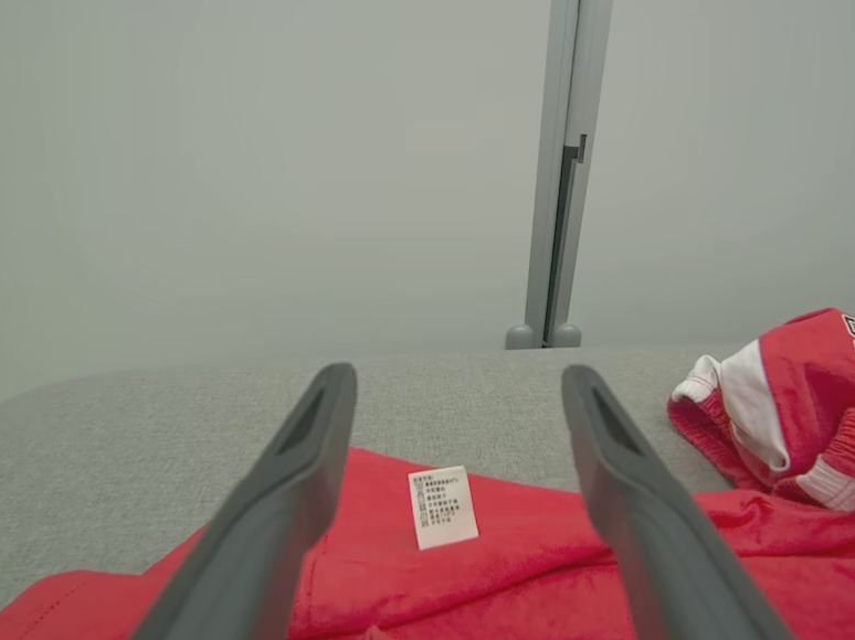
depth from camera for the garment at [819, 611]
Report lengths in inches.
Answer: Approx. 7.5 in
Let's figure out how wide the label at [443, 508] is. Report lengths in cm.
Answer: Approx. 2.5 cm
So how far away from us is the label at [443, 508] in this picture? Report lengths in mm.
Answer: Approx. 231 mm
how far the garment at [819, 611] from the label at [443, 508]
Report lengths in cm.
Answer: Approx. 14.6 cm
